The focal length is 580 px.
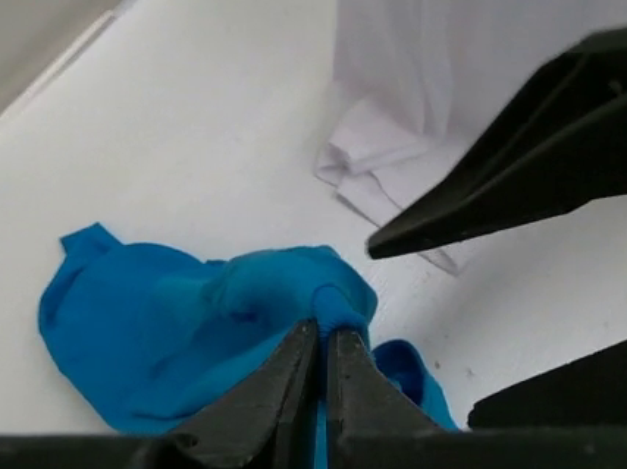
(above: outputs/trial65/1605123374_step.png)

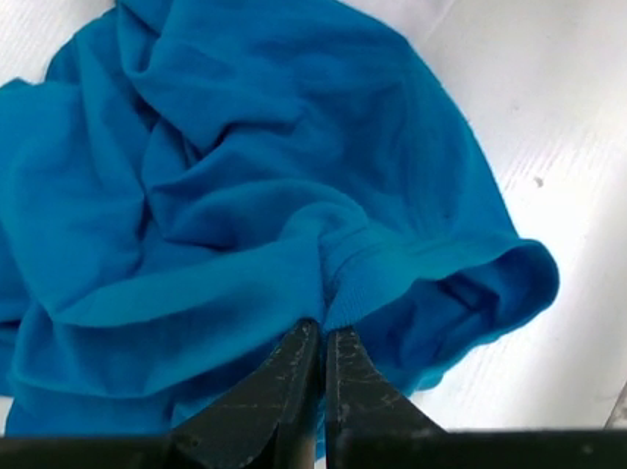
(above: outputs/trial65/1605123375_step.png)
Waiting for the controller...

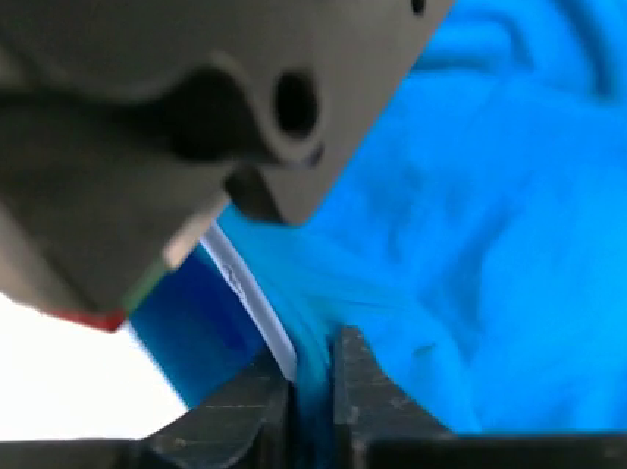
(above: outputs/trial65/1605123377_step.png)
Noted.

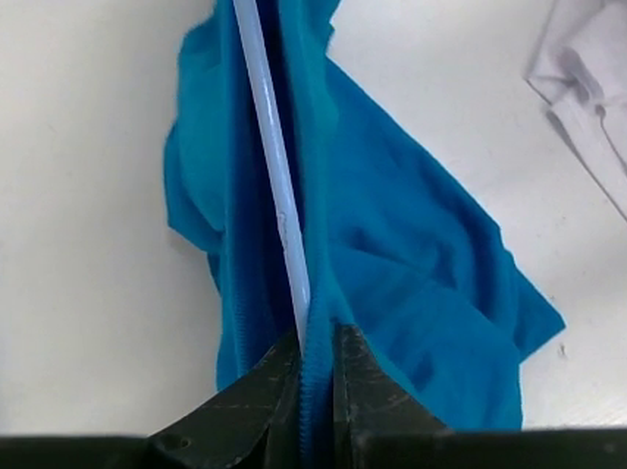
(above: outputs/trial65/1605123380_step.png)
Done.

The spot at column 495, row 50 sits four hundred twenty-five millimetres from the camera.
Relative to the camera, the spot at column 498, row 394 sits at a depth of two hundred ninety-five millimetres.
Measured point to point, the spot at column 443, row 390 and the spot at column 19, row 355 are two hundred fifty millimetres apart.
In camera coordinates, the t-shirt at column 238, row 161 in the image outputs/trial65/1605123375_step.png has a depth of two hundred eighty-three millimetres.
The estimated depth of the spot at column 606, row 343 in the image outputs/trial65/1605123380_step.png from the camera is three hundred sixty-seven millimetres.
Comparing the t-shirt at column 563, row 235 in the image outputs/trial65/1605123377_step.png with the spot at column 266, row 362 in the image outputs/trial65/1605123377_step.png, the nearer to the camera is the spot at column 266, row 362 in the image outputs/trial65/1605123377_step.png.
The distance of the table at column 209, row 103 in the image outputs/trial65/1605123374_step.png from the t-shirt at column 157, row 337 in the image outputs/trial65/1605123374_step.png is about two hundred fifty-three millimetres.
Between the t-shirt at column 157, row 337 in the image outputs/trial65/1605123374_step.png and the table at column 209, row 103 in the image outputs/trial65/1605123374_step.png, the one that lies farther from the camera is the table.
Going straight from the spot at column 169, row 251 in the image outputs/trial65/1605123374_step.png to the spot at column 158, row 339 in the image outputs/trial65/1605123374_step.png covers eighty-seven millimetres.
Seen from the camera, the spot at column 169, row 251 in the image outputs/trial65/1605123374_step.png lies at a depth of five hundred sixteen millimetres.
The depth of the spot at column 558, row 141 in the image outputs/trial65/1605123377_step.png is two hundred twenty-three millimetres.
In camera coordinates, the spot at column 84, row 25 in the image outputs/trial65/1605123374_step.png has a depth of six hundred fifty-nine millimetres.
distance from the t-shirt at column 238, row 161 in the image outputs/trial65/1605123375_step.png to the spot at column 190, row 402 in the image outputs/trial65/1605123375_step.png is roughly one hundred twenty-one millimetres
